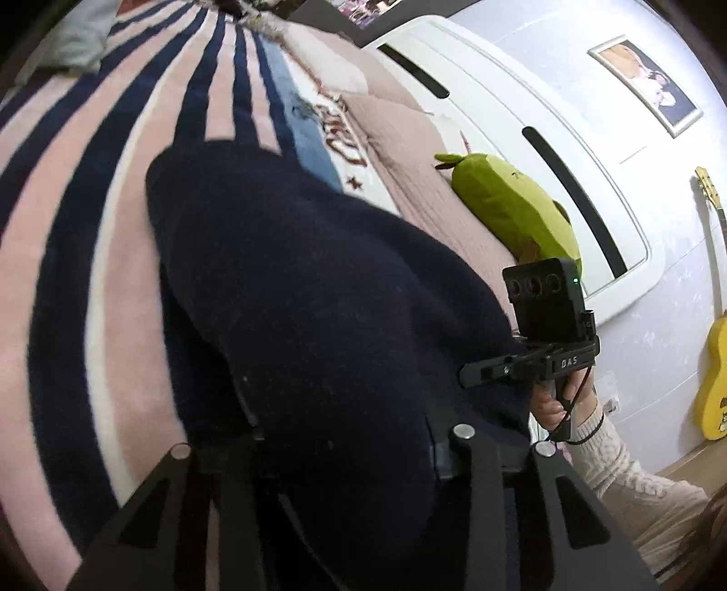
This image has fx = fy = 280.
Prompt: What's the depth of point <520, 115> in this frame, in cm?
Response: Approx. 62 centimeters.

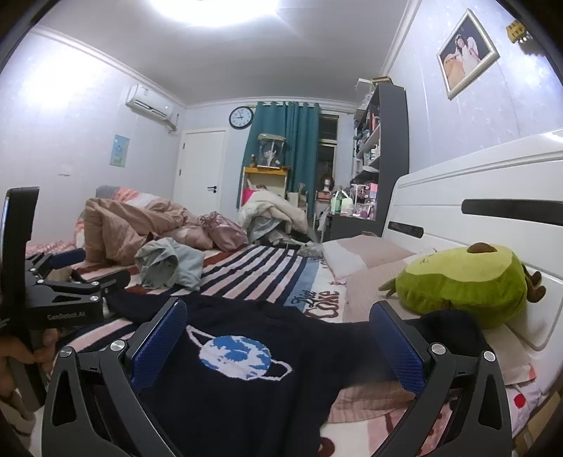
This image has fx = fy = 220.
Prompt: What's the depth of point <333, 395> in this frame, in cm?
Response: Approx. 26 centimeters.

